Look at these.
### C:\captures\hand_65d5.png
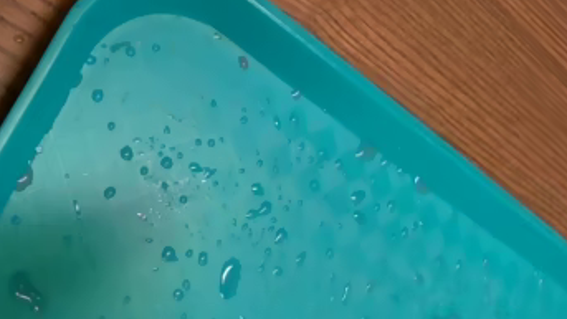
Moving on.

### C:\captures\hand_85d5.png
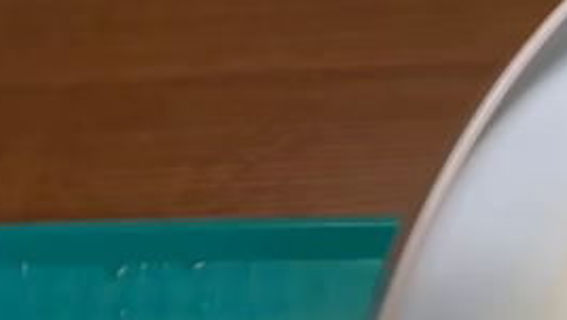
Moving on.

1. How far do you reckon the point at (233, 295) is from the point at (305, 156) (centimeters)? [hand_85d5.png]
8.3 cm
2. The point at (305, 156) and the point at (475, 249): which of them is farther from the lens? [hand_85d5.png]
the point at (305, 156)
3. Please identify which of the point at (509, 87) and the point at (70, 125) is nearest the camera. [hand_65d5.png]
the point at (70, 125)
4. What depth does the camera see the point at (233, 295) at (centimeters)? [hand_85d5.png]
32.0 cm
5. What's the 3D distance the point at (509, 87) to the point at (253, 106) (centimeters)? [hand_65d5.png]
16.6 cm
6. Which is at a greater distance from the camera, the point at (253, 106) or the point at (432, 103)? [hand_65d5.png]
the point at (432, 103)
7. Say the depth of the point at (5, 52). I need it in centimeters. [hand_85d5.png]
39.9 cm
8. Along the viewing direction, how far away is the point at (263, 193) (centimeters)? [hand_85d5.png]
34.8 cm
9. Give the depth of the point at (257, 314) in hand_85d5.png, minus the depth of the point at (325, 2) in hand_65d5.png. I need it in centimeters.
8.2 cm
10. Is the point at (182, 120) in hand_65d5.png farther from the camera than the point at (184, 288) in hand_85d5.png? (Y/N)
N
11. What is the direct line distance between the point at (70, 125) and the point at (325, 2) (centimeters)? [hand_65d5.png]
12.2 cm
